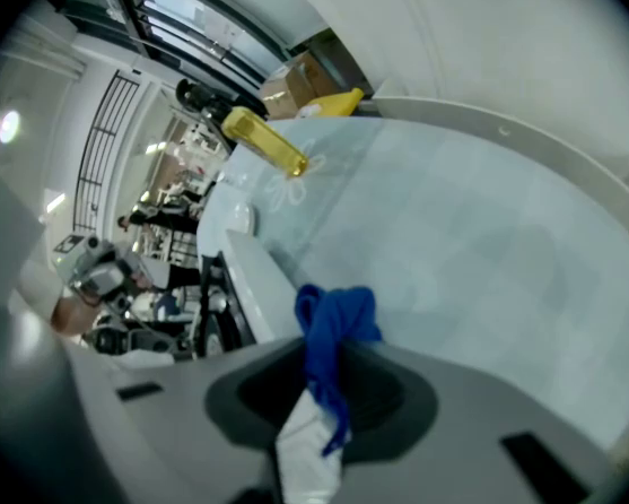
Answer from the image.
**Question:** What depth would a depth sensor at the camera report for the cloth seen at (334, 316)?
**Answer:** Roughly 105mm from the viewpoint.

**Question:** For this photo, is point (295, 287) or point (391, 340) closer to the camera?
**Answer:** Point (391, 340) is closest.

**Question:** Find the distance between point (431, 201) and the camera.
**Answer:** The depth is 144mm.

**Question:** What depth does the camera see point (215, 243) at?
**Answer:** The depth is 523mm.

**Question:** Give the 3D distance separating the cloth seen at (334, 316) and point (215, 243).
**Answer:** I get 546mm.

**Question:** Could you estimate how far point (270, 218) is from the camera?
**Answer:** It's 316mm away.

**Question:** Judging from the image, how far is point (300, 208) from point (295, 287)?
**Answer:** ~123mm

